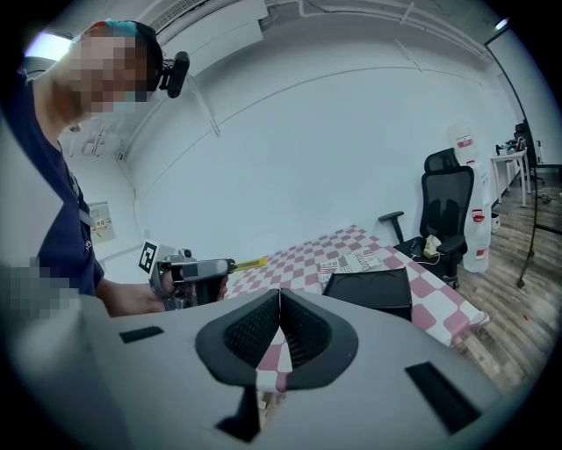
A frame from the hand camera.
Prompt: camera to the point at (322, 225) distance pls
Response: 42.7 inches

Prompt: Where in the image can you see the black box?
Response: (370, 287)

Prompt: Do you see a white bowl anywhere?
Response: no

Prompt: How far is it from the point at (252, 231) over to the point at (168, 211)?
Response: 46.1 inches

